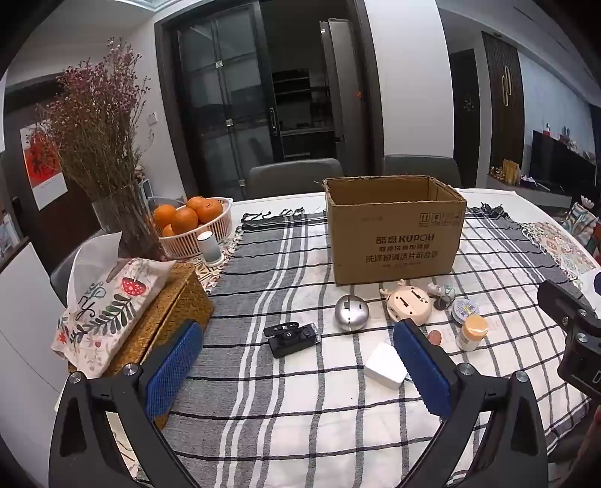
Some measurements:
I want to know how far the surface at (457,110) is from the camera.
Its depth is about 93.0 in.

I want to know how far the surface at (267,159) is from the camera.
Its depth is about 64.8 in.

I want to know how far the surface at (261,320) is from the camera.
Its depth is about 14.2 in.

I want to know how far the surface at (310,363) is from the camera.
Its depth is about 11.3 in.

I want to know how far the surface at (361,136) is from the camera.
Its depth is about 62.7 in.

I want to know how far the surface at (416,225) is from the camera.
Its depth is about 12.6 in.

